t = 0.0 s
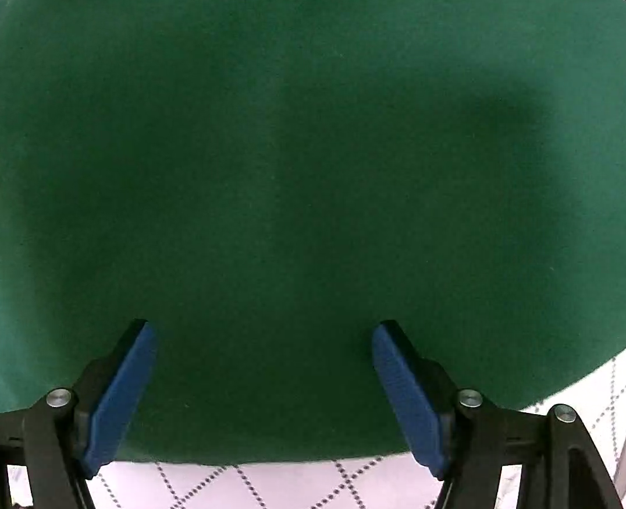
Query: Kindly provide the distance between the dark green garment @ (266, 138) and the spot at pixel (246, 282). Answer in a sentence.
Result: The segment joining the dark green garment @ (266, 138) and the spot at pixel (246, 282) has a length of 48 mm.
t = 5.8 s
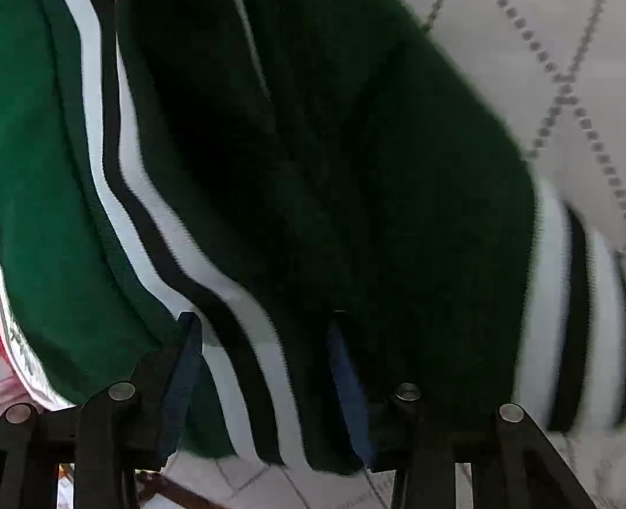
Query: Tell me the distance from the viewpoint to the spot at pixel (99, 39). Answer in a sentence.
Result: The spot at pixel (99, 39) appears at a camera distance of 91 mm.
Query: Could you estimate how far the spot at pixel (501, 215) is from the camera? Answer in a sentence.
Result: The scene depth at the spot at pixel (501, 215) is 108 mm.
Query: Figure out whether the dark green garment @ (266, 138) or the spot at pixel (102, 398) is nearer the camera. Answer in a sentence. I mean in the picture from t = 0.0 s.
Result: Looking at the spot at pixel (102, 398) and the dark green garment @ (266, 138), what sits nearer the lens is the spot at pixel (102, 398).
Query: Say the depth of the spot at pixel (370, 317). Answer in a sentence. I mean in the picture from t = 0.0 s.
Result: The spot at pixel (370, 317) has a depth from the camera of 120 mm.
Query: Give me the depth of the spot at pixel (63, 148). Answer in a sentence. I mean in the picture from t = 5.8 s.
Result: Along the camera's viewing axis, the spot at pixel (63, 148) is 117 mm out.
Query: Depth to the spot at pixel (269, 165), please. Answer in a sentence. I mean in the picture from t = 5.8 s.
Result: The camera's distance to the spot at pixel (269, 165) comes out to 111 mm.
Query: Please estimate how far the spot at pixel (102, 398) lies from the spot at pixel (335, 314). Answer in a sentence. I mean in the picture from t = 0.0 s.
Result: The 3D distance between the spot at pixel (102, 398) and the spot at pixel (335, 314) comes to 77 mm.
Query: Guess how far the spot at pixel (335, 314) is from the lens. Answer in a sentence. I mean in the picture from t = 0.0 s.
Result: The camera sees the spot at pixel (335, 314) at a depth of 120 mm.
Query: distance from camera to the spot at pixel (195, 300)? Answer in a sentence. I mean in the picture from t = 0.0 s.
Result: The spot at pixel (195, 300) is at a depth of 122 mm.
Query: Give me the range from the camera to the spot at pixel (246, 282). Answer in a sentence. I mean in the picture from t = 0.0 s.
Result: Looking through the camera, the spot at pixel (246, 282) is about 120 mm away.
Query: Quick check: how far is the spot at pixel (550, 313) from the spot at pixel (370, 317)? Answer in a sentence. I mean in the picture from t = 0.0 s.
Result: The actual distance between the spot at pixel (550, 313) and the spot at pixel (370, 317) is close to 75 mm.
